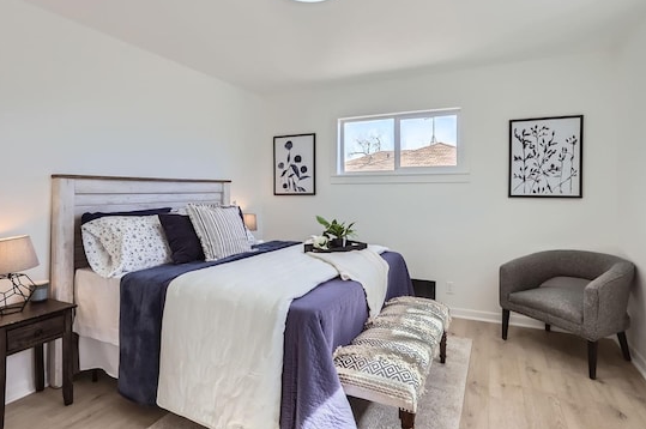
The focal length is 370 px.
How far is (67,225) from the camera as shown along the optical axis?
2506 millimetres

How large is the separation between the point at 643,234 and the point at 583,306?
678mm

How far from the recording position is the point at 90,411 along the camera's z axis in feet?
7.27

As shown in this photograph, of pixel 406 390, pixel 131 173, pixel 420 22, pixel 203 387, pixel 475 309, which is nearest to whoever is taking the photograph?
pixel 406 390

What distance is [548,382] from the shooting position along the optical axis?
2.43 meters

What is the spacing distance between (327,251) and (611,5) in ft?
8.16

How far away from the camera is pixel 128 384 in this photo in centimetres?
216

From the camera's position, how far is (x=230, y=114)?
4.14 m

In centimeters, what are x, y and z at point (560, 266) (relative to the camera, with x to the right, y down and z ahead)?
(205, 45, 313)

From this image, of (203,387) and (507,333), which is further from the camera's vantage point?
(507,333)

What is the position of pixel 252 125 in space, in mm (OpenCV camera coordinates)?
(-867, -1105, 4492)

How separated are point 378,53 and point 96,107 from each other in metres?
2.28

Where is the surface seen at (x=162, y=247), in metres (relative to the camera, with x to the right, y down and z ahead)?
(-1.11, 0.23, 2.58)

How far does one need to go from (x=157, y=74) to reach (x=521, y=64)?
3.31 m

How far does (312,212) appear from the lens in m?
4.40

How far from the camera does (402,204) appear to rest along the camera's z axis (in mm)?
3899

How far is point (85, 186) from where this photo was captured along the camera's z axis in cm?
264

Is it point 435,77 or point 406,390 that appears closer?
point 406,390

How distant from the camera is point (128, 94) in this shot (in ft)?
9.85

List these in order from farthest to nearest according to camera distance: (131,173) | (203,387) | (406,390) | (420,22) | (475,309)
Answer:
(475,309) > (131,173) > (420,22) > (203,387) > (406,390)

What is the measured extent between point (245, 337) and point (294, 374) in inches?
11.6

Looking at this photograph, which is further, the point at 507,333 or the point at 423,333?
the point at 507,333

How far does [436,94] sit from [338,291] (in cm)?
261
